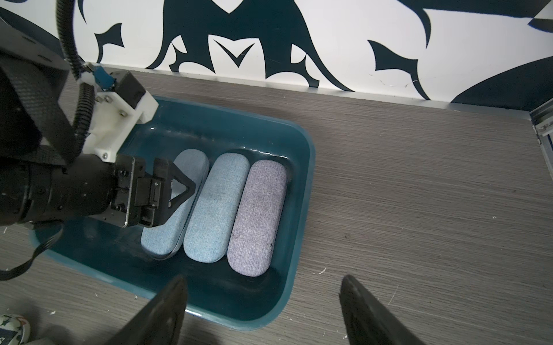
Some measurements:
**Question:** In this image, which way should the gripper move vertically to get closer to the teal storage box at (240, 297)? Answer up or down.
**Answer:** down

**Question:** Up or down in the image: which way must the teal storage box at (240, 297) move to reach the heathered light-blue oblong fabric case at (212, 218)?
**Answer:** up

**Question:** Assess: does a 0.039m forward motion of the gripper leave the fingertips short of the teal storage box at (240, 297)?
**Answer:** yes

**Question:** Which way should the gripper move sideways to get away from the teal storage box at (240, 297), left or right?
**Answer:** right

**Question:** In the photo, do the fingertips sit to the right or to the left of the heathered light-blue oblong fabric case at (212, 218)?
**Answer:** right

